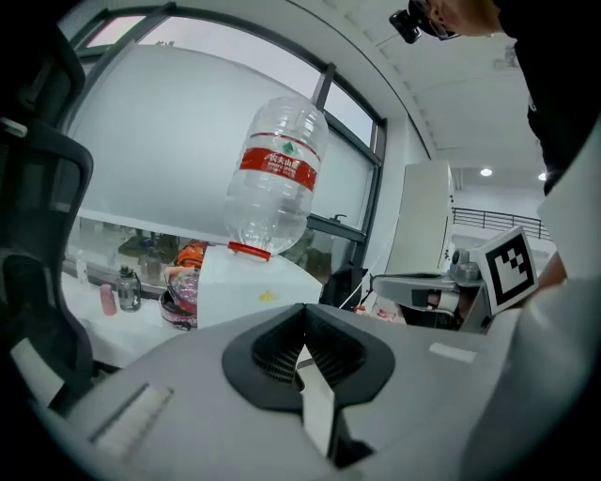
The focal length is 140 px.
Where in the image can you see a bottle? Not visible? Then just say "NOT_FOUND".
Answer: <277, 178>
